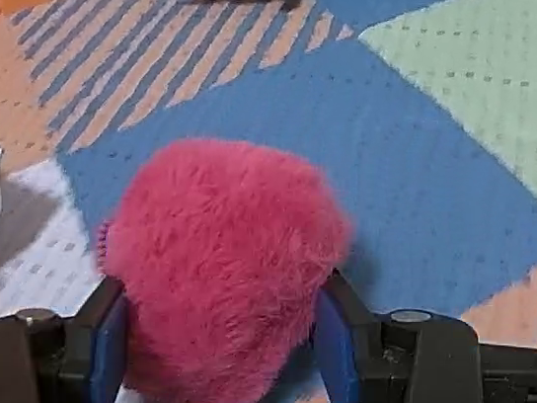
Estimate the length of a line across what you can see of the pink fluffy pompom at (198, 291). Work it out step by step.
Physical span ≈ 5.5 cm
Edge pixels: (135, 391), (287, 152)
Span in the image = √((287 - 135)² + (391 - 152)²) = 283 px
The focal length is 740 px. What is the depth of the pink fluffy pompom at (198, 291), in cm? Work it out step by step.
Distance from the camera = focal length · physical span / span in the image = 740 · 5.5 / 283 = 14.4 cm
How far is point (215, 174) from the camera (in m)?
0.141
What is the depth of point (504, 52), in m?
0.254
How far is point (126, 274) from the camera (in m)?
0.136
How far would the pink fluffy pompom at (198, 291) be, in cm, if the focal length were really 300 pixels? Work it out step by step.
Distance from the camera = focal length · physical span / span in the image = 300 · 5.5 / 283 = 5.8 cm
